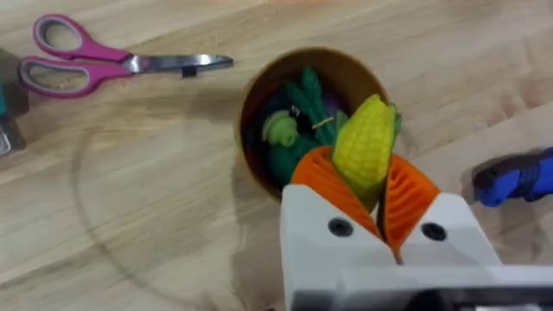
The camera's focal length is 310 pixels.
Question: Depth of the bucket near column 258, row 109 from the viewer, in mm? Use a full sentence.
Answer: The bucket near column 258, row 109 lies at roughly 327 millimeters from the camera.

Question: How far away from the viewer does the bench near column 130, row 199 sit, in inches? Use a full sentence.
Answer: Relative to the camera, the bench near column 130, row 199 sits at a depth of 13.3 inches.

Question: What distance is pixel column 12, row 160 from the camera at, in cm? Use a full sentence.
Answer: The distance between the lens and pixel column 12, row 160 is 32.4 centimeters.

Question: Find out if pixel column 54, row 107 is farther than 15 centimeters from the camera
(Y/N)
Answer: Y

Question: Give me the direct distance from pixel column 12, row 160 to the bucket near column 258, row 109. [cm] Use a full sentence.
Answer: In the real scene, pixel column 12, row 160 and the bucket near column 258, row 109 are separated by 25.9 centimeters, point to point.

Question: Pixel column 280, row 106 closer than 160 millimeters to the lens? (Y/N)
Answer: N

